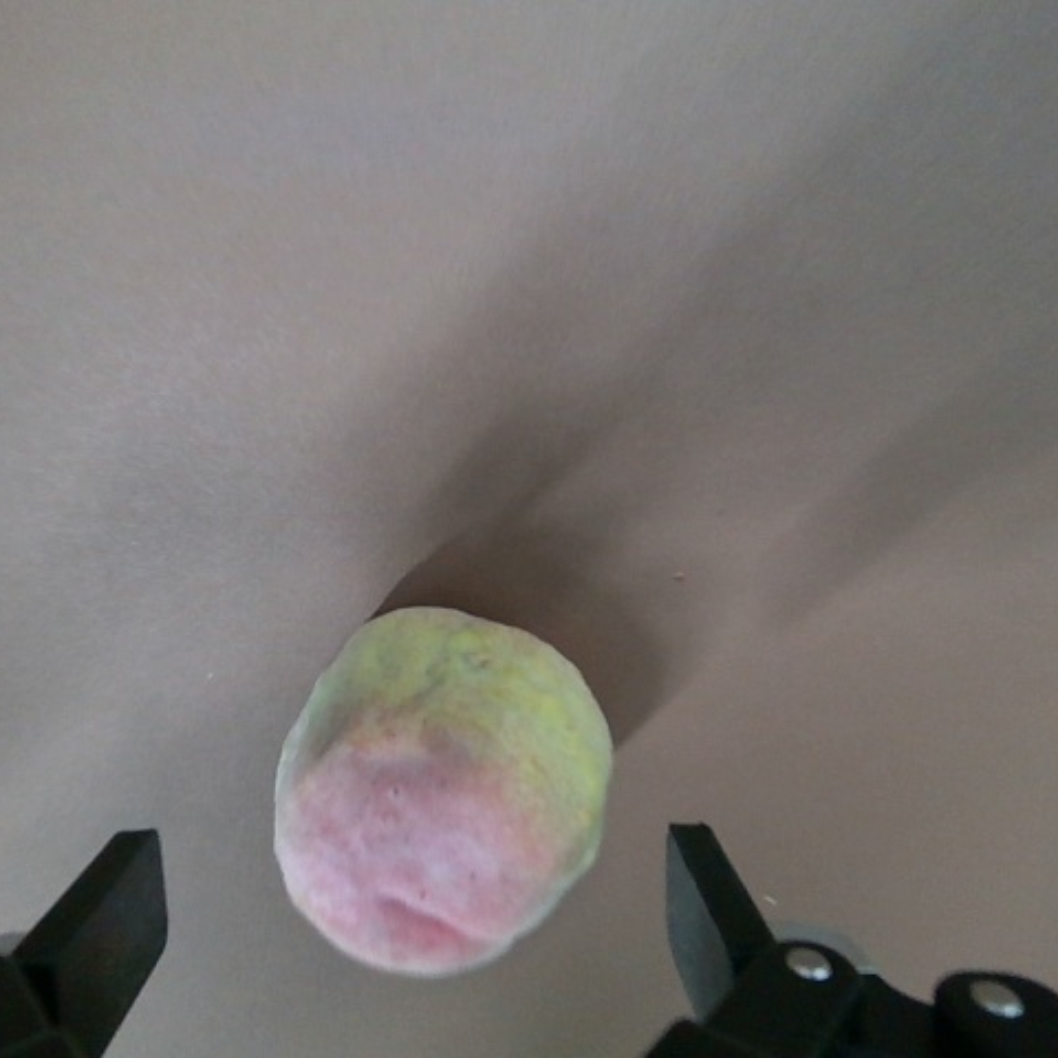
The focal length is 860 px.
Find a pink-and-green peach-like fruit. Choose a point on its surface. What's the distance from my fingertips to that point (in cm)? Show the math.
Where the fingertips would meet: at (416, 843), depth: about 16.4 cm
Pink-and-green peach-like fruit: at (446, 754), depth: about 15.9 cm
Ahead = object depth - fingertip depth = 15.9 - 16.4 = -0.5 cm
Right of the fingertips: about 0.6 cm
Down from the fingertips: about -1.8 cm
Total distance = sqrt(ahead^2 + right^2 + down^2) = sqrt((-0.5)^2 + 0.6^2 + (-1.8)^2) = 2.0 cm
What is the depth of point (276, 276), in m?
0.188
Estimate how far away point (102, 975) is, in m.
0.124
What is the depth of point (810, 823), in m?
0.238
